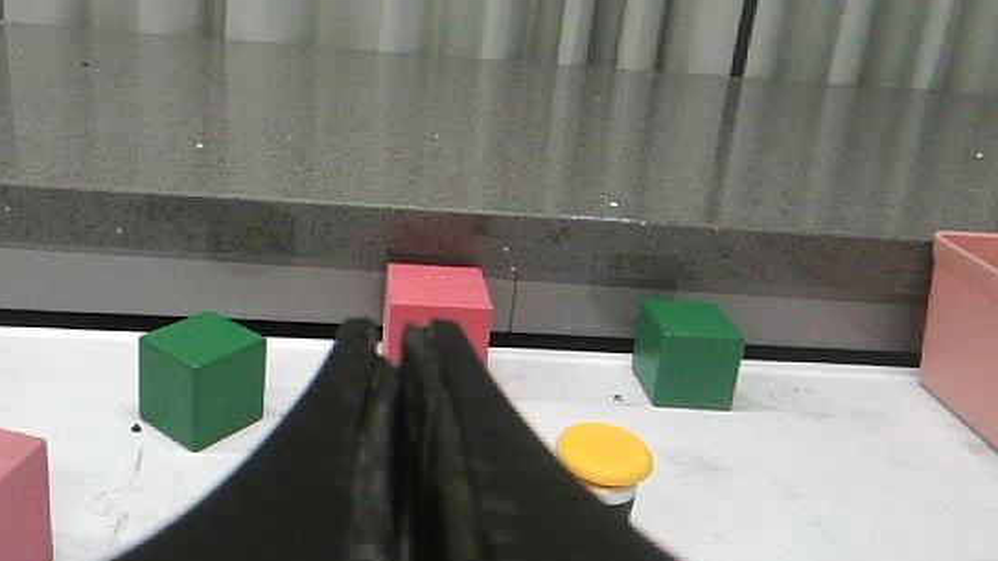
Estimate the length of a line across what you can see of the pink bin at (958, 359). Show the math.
Real size ≈ 11.2 cm
Edge pixels: (959, 232), (959, 414)
Size in pixels = 414 - 232 = 182 px
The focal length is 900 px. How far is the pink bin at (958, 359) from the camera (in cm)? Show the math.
Distance = focal length · real size / size in pixels = 900 · 11.2 / 182 = 55.4 cm
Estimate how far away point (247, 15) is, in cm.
115.3
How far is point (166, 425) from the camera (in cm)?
47.2
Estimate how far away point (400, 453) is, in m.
0.104
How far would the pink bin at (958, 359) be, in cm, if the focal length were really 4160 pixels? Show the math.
Distance = focal length · real size / size in pixels = 4160 · 11.2 / 182 = 256.0 cm
